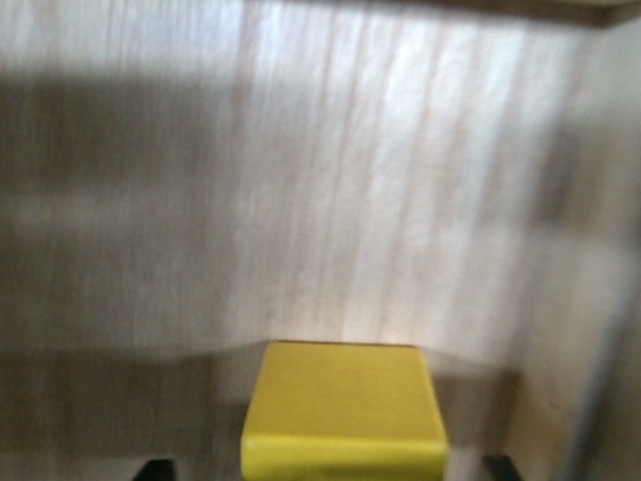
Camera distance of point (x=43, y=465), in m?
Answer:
0.191
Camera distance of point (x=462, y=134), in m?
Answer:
0.151
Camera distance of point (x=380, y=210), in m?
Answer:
0.159
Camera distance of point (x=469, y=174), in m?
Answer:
0.153
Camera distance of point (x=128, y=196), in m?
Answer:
0.161
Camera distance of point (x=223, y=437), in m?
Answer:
0.183
